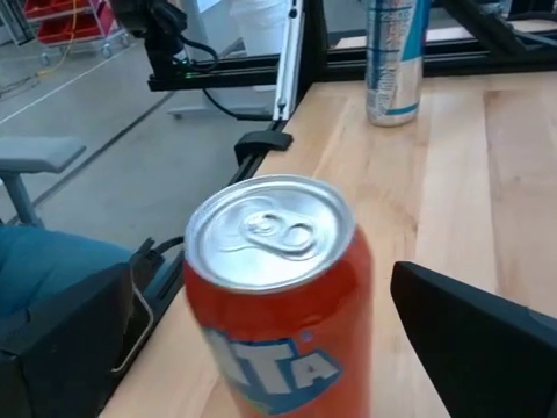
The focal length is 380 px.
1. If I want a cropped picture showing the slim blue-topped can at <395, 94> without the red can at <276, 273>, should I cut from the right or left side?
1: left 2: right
1
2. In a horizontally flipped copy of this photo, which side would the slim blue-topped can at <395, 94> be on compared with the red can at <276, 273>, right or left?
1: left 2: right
1
